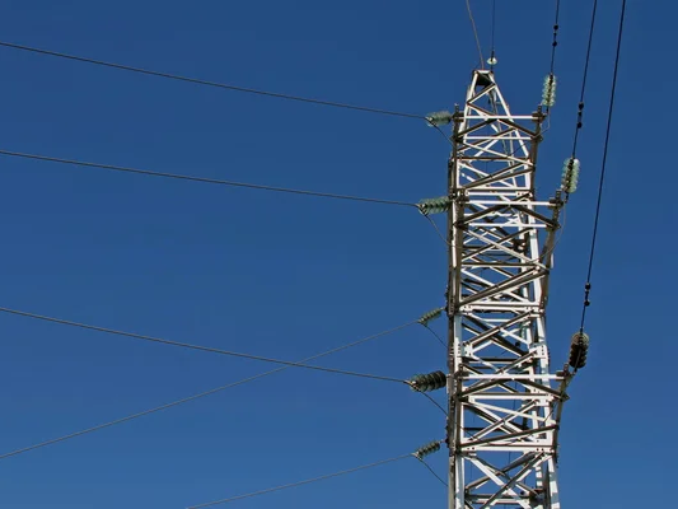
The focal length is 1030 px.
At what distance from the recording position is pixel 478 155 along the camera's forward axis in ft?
64.3

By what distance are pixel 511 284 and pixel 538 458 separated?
123 inches

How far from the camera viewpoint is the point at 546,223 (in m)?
17.3

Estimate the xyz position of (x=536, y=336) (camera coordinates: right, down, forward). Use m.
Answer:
(3.38, 1.41, 17.54)

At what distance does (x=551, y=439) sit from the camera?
1619cm

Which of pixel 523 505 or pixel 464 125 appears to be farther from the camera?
pixel 464 125

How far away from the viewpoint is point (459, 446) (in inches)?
652

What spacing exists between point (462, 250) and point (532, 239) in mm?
1264

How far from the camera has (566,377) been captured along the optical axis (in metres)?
16.0

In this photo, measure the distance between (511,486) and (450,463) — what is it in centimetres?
114

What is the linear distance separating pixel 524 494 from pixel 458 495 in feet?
3.61

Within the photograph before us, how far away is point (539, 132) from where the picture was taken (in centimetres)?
1936

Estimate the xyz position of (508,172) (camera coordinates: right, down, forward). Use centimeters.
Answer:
(317, -154, 1921)

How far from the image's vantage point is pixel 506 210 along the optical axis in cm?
1887

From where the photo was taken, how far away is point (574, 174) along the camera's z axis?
1687 cm

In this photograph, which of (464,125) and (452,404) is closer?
(452,404)

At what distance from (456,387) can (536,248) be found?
10.1 feet

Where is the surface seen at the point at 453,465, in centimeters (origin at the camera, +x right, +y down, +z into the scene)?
(186, 342, 1665)

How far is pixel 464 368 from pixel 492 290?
1540 millimetres

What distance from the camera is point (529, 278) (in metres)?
17.7
